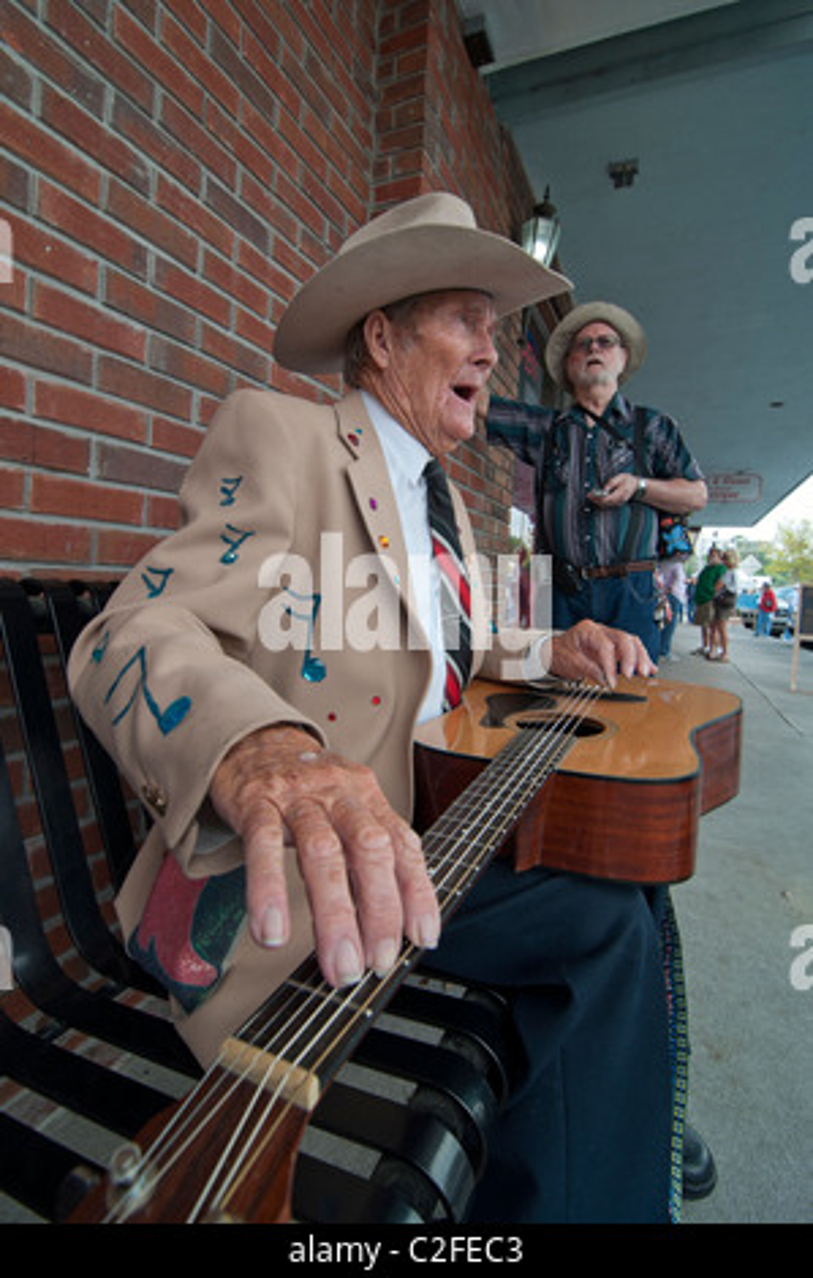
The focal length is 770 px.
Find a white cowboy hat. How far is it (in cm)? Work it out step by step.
Pixel: (403, 273)
Opposite edges: (278, 327), (512, 243)
Apparent span = √((512 − 278)² + (327 − 243)²) = 249 px
Actual span ≈ 34.0 cm
Depth = focal length × actual span / apparent span = 770 × 34.0 / 249 = 105.1 cm
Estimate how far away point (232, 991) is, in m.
0.749
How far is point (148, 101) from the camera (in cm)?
107.4
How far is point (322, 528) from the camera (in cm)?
90.3
